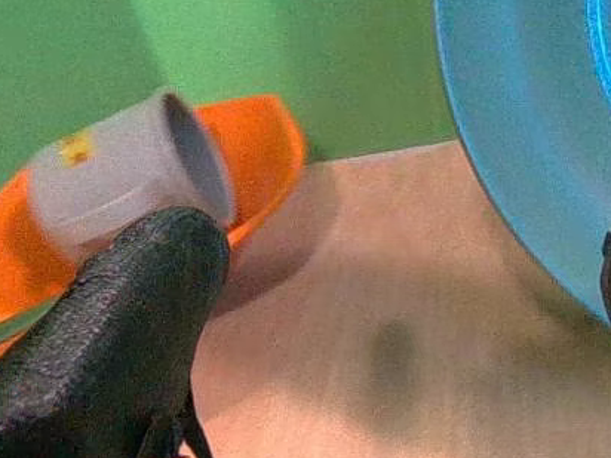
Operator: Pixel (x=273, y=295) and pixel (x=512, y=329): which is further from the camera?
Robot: pixel (x=273, y=295)
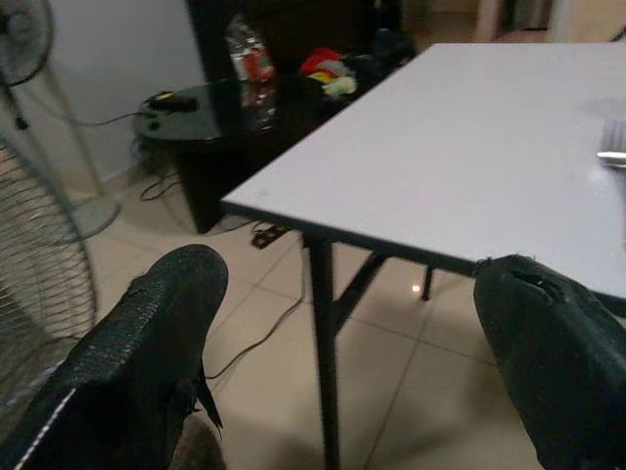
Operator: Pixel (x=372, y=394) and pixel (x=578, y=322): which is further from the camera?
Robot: pixel (x=372, y=394)
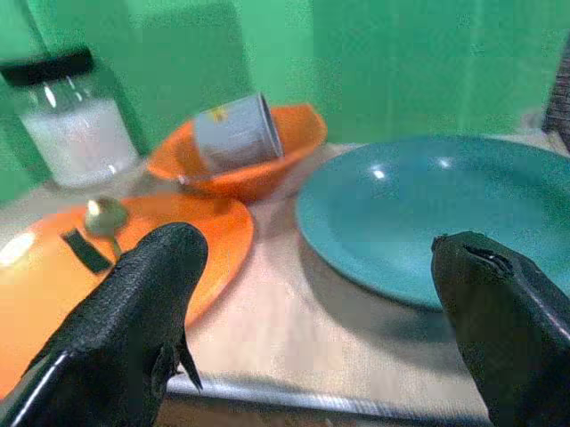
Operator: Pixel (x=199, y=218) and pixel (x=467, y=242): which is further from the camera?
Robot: pixel (x=199, y=218)
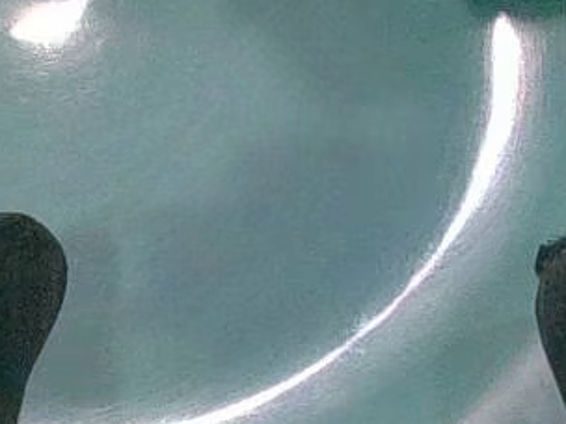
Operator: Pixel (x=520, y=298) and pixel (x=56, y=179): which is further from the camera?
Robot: pixel (x=56, y=179)
